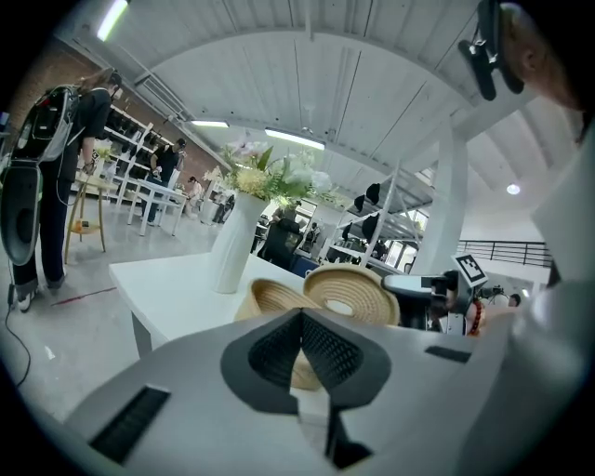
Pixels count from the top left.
1. Does point (282, 229) fall at a range of less than 20 ft from the camera?
yes
2. farther from camera: point (247, 276) than point (216, 311)?
yes
3. So how far away from us is point (414, 160) in this picture?
5.3 ft
4. What's the distance between point (216, 311) and point (414, 160)?
9.0 ft
5. What's the spatial distance between point (322, 157) and point (178, 243)?
11.8 ft
